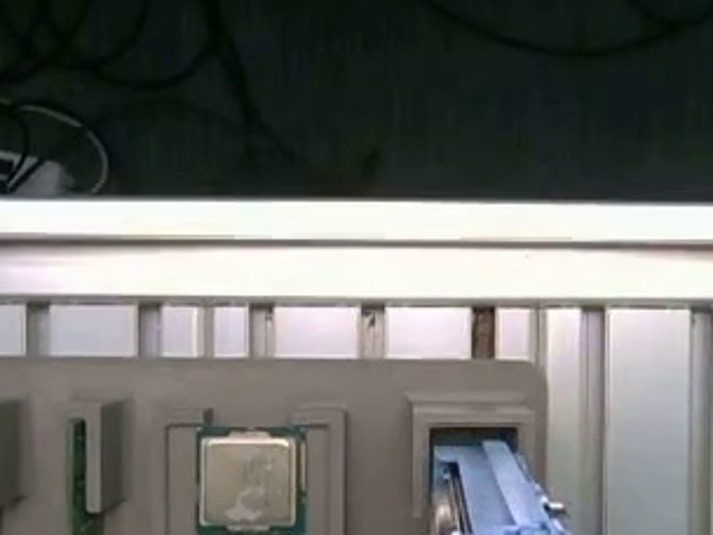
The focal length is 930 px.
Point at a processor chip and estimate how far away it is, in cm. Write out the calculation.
Position in the image: (249, 468)
Endpoints: (200, 482), (301, 482)
Apparent size = 301 − 200 = 101 px
Real size ≈ 3.4 cm
Depth = focal length × real size ÷ apparent size = 930 × 3.4 ÷ 101 = 31.3 cm
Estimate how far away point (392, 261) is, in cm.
33.2
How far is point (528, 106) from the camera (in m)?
1.141
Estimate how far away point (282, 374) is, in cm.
32.3
